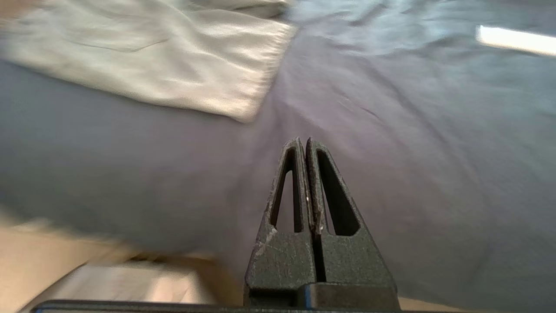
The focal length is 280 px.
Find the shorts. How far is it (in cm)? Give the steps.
Position in the image: (173, 65)
Endpoints: (10, 61), (279, 61)
Apparent span = 279 - 10 = 269 px
Actual span ≈ 47.7 cm
Distance from the camera = focal length * actual span / apparent span = 280 * 47.7 / 269 = 49.7 cm
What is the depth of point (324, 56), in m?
0.46
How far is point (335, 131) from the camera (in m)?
0.36
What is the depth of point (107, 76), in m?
0.45
